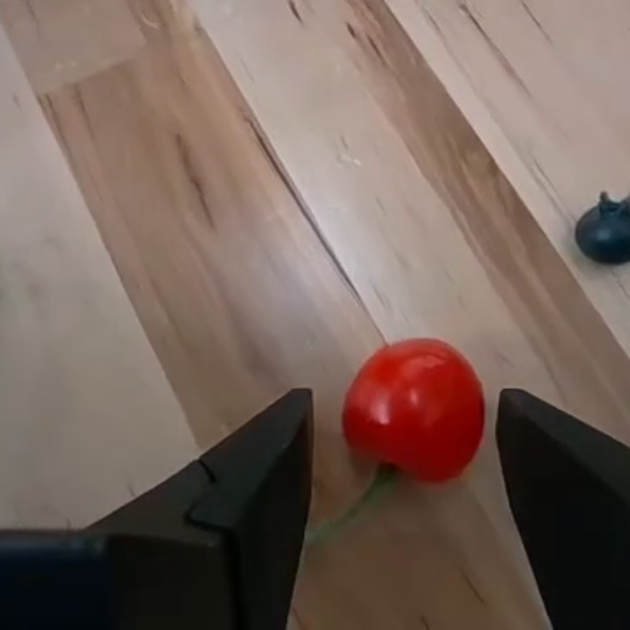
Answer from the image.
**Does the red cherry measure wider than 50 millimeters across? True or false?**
False.

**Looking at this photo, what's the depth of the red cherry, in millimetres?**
It's roughly 99 millimeters from the lens.

